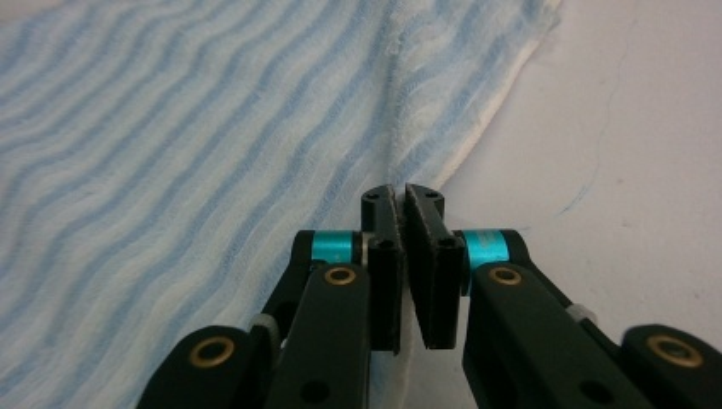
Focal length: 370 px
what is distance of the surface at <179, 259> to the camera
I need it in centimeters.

12.6 centimeters

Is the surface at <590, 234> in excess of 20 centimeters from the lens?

no

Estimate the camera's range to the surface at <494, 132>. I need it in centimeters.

13.9 centimeters

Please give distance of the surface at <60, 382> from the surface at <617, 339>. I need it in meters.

0.162 meters

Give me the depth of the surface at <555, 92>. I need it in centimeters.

14.5 centimeters

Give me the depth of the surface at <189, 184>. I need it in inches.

5.6 inches

